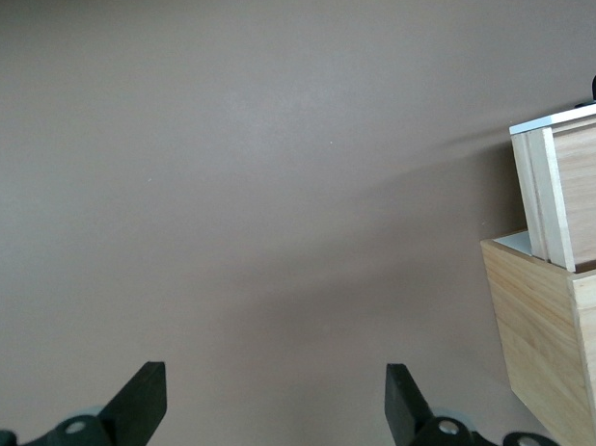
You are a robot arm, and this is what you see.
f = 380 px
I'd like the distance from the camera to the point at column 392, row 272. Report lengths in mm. 570 millimeters
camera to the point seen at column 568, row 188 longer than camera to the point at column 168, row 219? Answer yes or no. no
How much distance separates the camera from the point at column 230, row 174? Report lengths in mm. 553 millimeters
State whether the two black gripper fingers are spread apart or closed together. The two black gripper fingers are spread apart.
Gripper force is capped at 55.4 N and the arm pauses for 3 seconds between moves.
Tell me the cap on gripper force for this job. The gripper force is capped at 55.4 N.
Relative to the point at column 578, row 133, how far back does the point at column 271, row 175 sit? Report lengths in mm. 159 millimeters
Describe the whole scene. Most of the view is a plain grey-brown surface with soft shadows across it. Light wooden box-like pieces stand at the right edge, one on top of the other. Two black gripper fingers reach in from the bottom.
